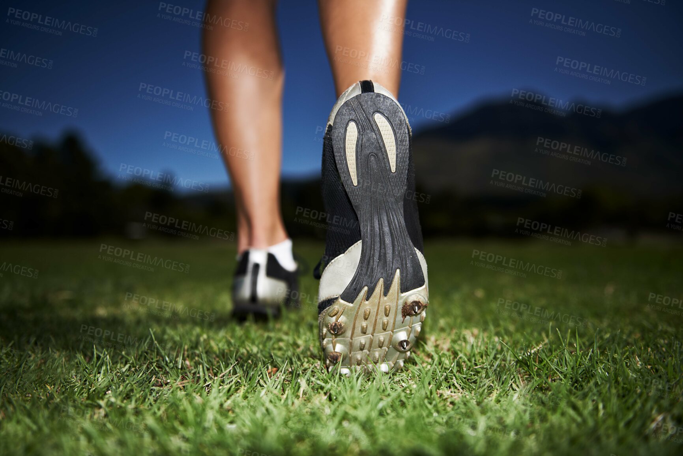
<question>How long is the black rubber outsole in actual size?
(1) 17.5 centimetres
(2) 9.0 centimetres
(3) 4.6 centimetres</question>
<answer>(1) 17.5 centimetres</answer>
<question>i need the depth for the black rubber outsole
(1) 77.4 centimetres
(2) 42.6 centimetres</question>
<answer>(2) 42.6 centimetres</answer>
